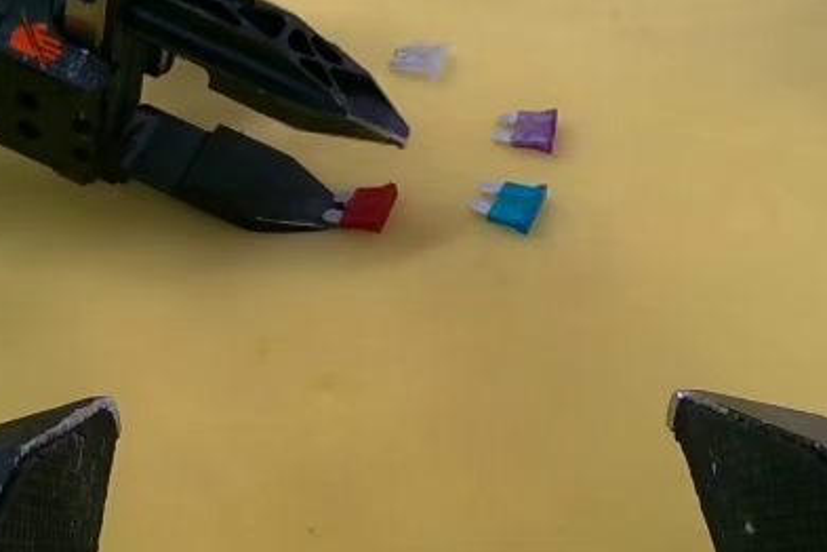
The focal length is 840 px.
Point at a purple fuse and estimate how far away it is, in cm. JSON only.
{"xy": [529, 129], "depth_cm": 25.9}
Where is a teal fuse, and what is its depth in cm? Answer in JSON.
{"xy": [516, 205], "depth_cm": 23.5}
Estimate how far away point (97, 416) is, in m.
0.10
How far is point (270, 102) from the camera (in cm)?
21.0
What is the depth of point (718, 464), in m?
0.10
